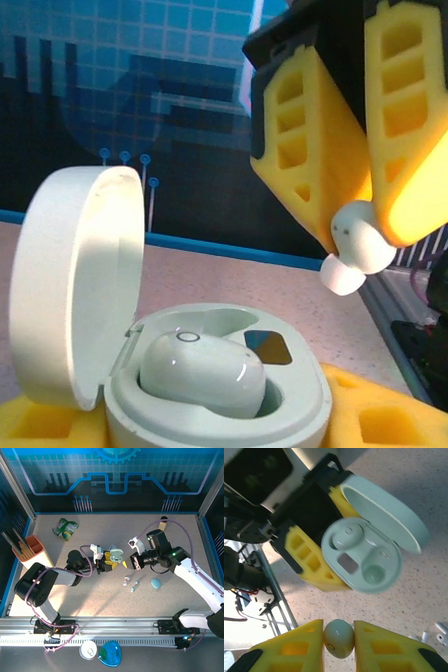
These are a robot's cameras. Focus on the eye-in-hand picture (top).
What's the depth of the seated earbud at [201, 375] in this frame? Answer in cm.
6.1
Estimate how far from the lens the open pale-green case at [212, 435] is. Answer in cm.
5.3
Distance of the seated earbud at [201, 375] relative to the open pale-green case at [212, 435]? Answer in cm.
1.0
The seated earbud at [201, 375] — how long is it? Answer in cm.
2.0
